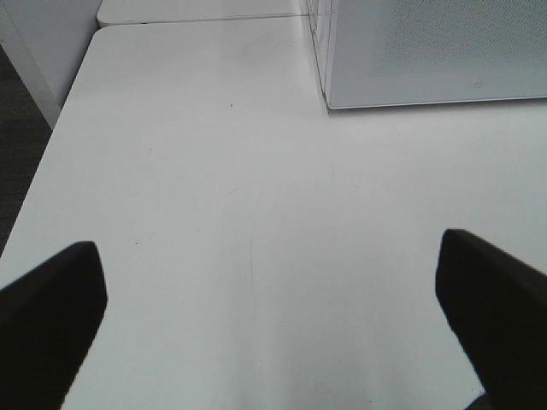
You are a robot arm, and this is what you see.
- When you look at this photo, can you tell me which of the two, the spot at (279, 38) or the spot at (327, 398), is positioned farther away from the camera that took it?
A) the spot at (327, 398)
B) the spot at (279, 38)
- B
- From the camera's point of view, is the spot at (493, 322) or the spot at (85, 129) farther away?
A) the spot at (493, 322)
B) the spot at (85, 129)
- B
- I'm checking: the spot at (433, 301) further than 20 cm from the camera?
A) No
B) Yes
- B
- the spot at (491, 359) vs the spot at (350, 73), which is further away
A) the spot at (350, 73)
B) the spot at (491, 359)
- A
